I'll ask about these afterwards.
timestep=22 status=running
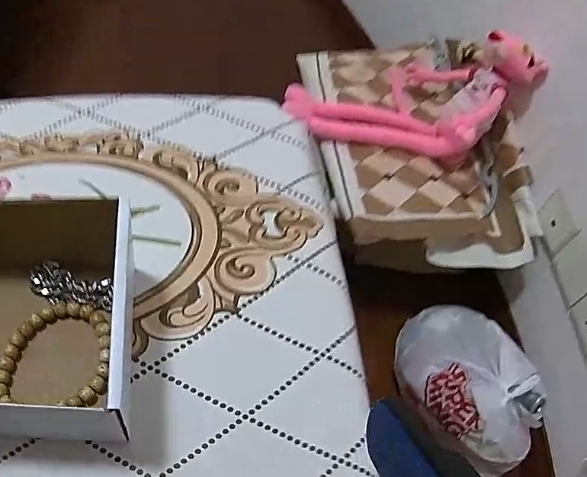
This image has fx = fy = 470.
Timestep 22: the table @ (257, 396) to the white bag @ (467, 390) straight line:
0.43 m
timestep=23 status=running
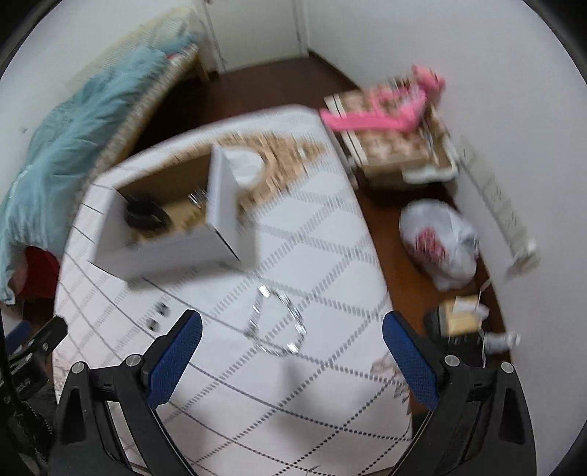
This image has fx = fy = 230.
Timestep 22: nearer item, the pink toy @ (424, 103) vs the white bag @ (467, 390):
the white bag
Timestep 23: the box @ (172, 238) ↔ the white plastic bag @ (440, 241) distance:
0.58 m
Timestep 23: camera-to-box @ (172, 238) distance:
0.18 m
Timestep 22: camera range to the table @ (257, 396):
0.27 m
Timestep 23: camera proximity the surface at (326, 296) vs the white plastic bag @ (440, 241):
the surface at (326, 296)
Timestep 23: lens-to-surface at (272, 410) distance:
0.17 m
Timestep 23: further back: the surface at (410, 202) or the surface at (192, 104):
the surface at (192, 104)
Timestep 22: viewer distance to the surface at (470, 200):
0.76 m
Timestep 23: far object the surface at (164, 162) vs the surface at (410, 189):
the surface at (410, 189)
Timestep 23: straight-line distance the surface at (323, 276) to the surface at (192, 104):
1.87 m
